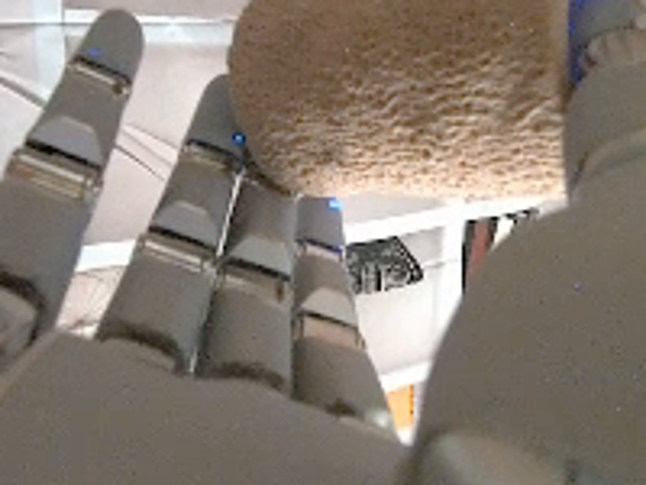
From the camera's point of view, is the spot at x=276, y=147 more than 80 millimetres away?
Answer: yes
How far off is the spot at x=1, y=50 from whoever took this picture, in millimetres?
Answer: approx. 472 millimetres
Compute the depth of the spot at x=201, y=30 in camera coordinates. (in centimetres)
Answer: approx. 53 centimetres
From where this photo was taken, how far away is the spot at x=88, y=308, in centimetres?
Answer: approx. 53 centimetres
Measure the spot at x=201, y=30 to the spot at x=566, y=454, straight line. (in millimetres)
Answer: approx. 508 millimetres
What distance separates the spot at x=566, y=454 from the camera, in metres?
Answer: approx. 0.06 metres
